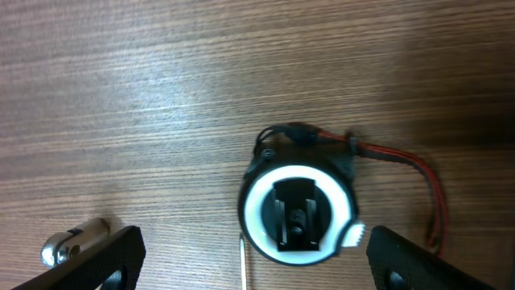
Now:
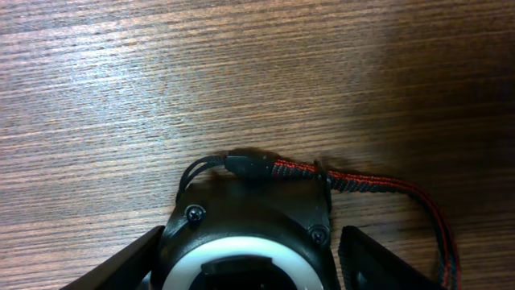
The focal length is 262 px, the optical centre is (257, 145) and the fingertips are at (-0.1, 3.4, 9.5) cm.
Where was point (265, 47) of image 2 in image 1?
[322, 53]
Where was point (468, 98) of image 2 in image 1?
[469, 90]
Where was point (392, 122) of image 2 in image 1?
[411, 106]
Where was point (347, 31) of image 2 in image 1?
[378, 42]
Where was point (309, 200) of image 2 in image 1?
[342, 153]
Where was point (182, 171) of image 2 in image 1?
[258, 135]
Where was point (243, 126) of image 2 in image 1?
[304, 106]
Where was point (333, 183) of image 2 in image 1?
[359, 150]
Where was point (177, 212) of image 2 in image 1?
[256, 157]
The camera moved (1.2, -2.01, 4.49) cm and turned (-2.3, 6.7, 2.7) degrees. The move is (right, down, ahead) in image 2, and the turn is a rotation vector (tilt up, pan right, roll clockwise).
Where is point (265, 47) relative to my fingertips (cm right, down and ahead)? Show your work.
In image 1: (322, 53)
Lens distortion: small
With the camera's turn undone = (322, 53) rotated by (2.3, -6.7, -2.7) degrees = (286, 41)
Parallax in x = 286 - 265 = 21 px
Pixels from centre = 286 - 257 = 29 px
Depth = (focal length · move right - pixels from centre · move ahead) / parallax = (262 · 1.2 - 29 · 4.49) / 21 = (314.4 - 130.21) / 21 = 184.19 / 21 = 8.8 cm
Right of the camera = (x - centre x) · depth / focal length = (265 - 257) · 8.8 / 262 = 0.3 cm
Down from the camera = (y - centre y) · depth / focal length = (47 - 145) · 8.8 / 262 = -3.3 cm
From the fingertips = (right, down, depth) - fingertips = (0.3, -3.3, 8.8) - (-0.1, 3.4, 9.5) = (0.4, -6.7, -0.7) cm
If I closed now, would that point be between the fingertips? no
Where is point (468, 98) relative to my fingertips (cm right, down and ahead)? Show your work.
In image 1: (469, 90)
Lens distortion: small
With the camera's turn undone = (469, 90) rotated by (2.3, -6.7, -2.7) degrees = (421, 75)
Parallax in x = 421 - 468 = -47 px
Pixels from centre = 421 - 257 = 164 px
Depth = (focal length · move right - pixels from centre · move ahead) / parallax = (262 · 1.2 - 164 · 4.49) / (-47) = (314.4 - 736.36) / (-47) = -421.96 / (-47) = 9.0 cm
Right of the camera = (x - centre x) · depth / focal length = (468 - 257) · 9.0 / 262 = 7.2 cm
Down from the camera = (y - centre y) · depth / focal length = (98 - 145) · 9.0 / 262 = -1.6 cm
From the fingertips = (right, down, depth) - fingertips = (7.2, -1.6, 9.0) - (-0.1, 3.4, 9.5) = (7.3, -5.0, -0.5) cm
If I closed now, would that point be between the fingertips? no
